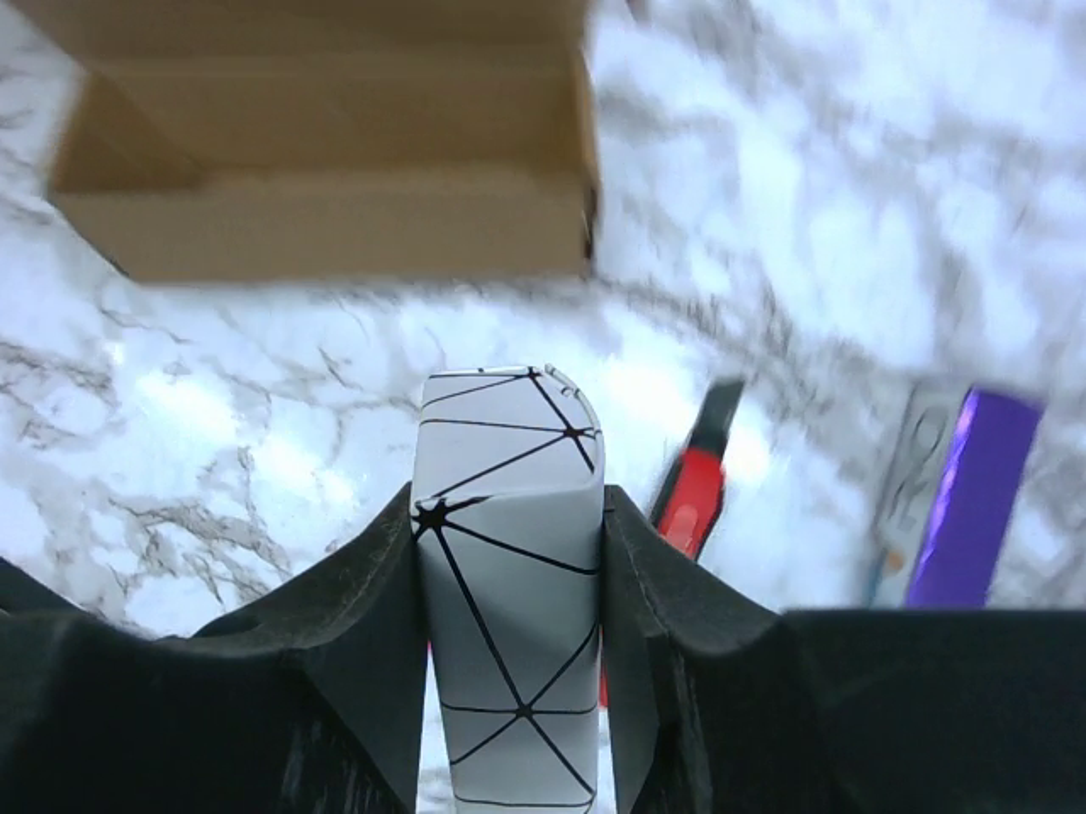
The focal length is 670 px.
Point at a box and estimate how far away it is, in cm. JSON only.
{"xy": [250, 139], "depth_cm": 33.0}
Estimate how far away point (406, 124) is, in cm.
32.5
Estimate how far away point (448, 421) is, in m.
0.126
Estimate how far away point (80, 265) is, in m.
0.364
